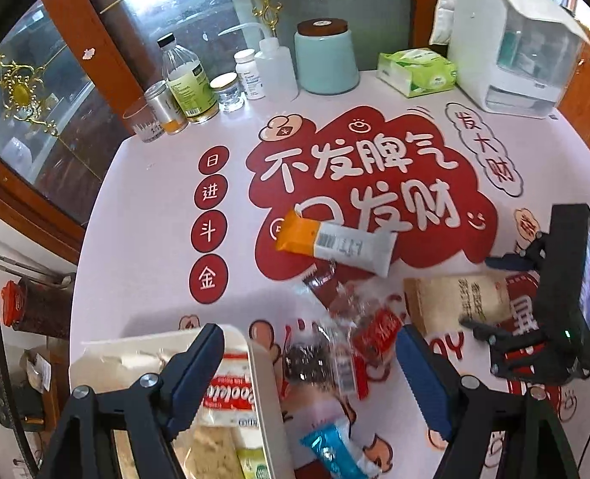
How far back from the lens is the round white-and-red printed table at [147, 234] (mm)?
Maybe 362 millimetres.
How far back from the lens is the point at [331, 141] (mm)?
Maybe 375 millimetres.
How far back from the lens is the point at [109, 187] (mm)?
Maybe 448 millimetres.
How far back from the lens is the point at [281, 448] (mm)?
Maybe 175 millimetres.
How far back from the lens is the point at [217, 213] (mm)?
Maybe 350 millimetres.
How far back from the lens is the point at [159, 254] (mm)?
Maybe 340 millimetres.
